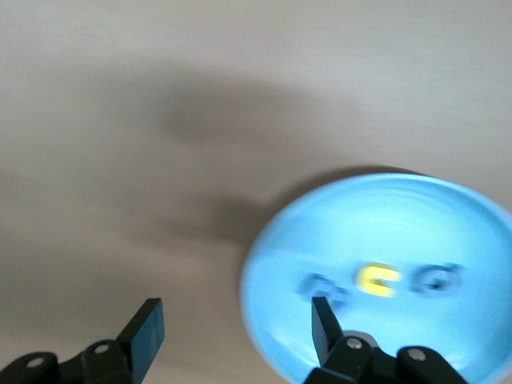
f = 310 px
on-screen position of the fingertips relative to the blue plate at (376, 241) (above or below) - below
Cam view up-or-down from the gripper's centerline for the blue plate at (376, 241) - up
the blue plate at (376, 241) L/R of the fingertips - right
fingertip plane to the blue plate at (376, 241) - 2.4 in
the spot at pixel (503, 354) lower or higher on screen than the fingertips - lower
